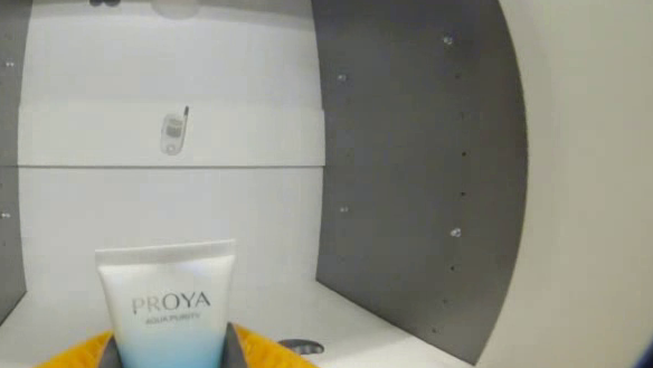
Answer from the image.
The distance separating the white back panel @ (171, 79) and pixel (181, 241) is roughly 0.215 m.
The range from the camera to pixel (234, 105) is 0.406 m.
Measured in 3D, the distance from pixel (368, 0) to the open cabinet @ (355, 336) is 0.374 m.
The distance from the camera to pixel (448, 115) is 0.277 m.
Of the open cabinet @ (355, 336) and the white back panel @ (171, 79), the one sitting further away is the white back panel.
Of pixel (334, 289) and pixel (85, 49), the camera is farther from pixel (334, 289).
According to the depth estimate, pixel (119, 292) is 0.099 m from the camera.
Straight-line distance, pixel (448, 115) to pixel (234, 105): 0.252 m.
